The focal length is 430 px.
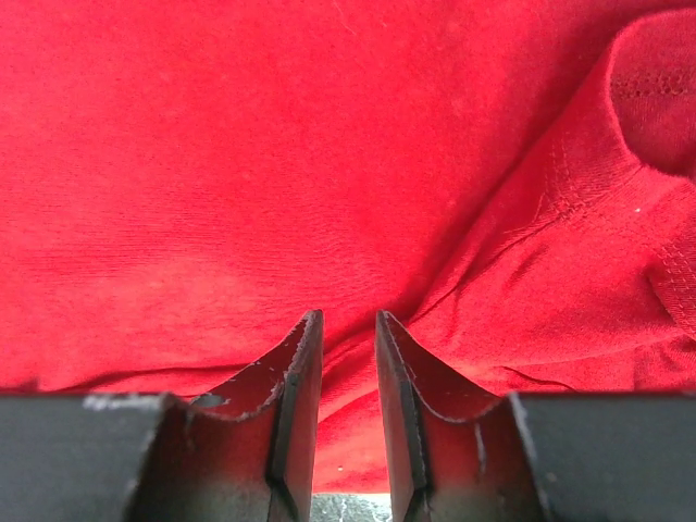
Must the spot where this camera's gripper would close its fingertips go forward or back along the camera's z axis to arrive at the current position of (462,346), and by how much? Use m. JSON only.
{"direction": "forward", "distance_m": 0.021}

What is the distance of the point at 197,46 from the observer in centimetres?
14.0

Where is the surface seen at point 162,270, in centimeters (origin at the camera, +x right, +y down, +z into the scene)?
(-8.2, 0.2, 18.3)

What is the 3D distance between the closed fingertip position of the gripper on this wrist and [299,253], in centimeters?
3.8

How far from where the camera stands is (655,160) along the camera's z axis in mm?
138

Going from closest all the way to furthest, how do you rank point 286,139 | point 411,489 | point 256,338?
point 411,489
point 286,139
point 256,338

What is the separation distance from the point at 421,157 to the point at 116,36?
110mm

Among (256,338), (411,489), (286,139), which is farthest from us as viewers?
(256,338)

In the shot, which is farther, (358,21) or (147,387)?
(147,387)

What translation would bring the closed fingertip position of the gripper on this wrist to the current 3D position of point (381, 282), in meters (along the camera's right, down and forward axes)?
(0.013, -0.013, 0.024)

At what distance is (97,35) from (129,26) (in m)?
0.012

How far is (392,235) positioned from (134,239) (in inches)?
4.23

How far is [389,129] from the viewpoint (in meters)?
0.146

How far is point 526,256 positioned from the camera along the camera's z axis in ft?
0.492

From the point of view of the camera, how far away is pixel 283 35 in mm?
136

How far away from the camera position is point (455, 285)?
0.160 meters

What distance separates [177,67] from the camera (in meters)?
0.144

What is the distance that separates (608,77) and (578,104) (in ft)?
0.034

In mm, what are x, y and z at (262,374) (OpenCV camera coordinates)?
(-19, 23, 90)

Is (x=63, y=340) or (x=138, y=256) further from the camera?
(x=63, y=340)

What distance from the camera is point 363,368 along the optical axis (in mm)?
187

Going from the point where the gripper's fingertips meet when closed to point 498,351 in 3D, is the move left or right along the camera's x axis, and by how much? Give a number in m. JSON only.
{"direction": "right", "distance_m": 0.060}

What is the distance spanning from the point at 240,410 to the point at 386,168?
107mm

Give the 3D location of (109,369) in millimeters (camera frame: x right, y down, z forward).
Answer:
(-122, 52, 211)

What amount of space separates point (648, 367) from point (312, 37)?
187mm

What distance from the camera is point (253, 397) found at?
7.6 cm

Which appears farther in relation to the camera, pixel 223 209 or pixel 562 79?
pixel 223 209
